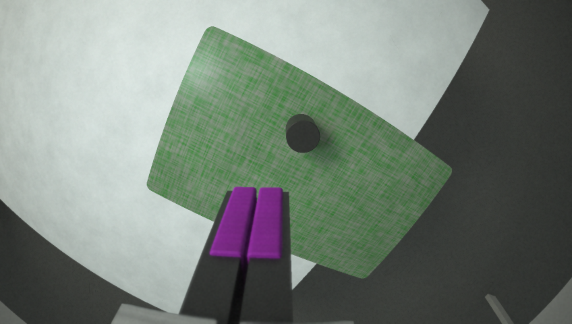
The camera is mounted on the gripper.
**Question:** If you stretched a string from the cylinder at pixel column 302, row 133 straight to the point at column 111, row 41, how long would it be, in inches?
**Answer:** 13.6 inches

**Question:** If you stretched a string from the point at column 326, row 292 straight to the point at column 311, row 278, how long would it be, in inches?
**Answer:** 6.6 inches

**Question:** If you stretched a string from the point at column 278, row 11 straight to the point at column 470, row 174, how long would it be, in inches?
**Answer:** 50.1 inches

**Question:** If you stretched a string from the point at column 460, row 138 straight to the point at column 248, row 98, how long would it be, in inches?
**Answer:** 43.4 inches

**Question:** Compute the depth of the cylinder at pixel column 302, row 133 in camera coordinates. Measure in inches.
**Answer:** 13.9 inches

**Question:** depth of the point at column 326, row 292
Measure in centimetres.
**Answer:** 139.2 centimetres

